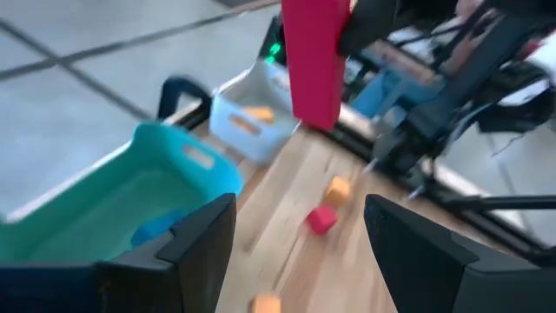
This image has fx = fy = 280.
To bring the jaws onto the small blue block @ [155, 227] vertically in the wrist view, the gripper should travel 11.6 centimetres down.
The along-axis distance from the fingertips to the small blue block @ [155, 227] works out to 16.0 centimetres.
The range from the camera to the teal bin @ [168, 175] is 37.5 centimetres.
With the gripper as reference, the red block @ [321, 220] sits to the right.
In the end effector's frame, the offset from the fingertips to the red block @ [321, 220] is 4.9 centimetres right, 16.4 centimetres down and 25.1 centimetres forward.
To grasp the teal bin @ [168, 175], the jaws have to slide left.
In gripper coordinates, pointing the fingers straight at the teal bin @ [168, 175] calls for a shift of 15.9 centimetres left and 9.3 centimetres down.
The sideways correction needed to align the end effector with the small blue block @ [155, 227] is 14.5 centimetres left.
